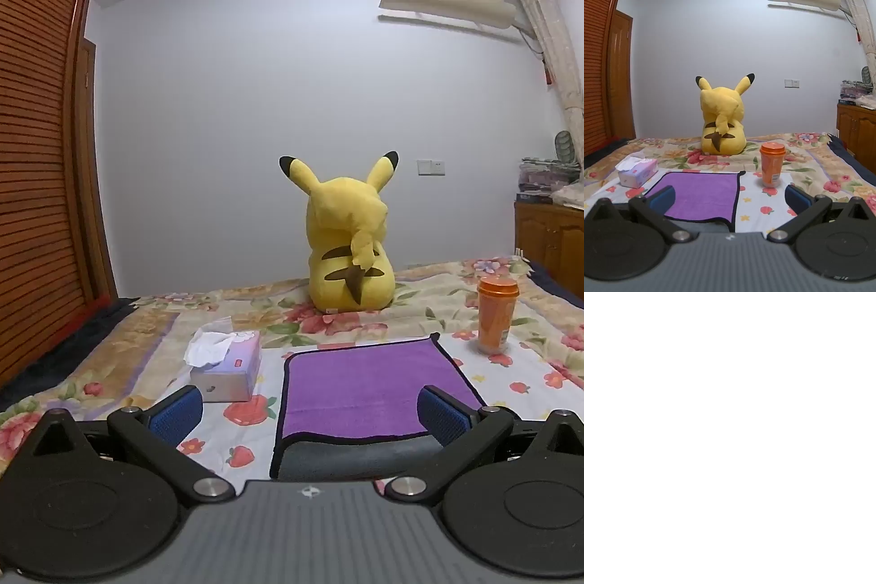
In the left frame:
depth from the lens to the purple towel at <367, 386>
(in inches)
19.7 inches

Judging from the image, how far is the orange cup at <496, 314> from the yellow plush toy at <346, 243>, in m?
0.435 meters

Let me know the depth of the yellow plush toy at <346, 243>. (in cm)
85.6 centimeters

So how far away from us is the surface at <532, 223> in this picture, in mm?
1607 millimeters

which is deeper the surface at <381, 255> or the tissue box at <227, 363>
the surface at <381, 255>

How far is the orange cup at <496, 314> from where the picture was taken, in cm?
51.9 centimeters

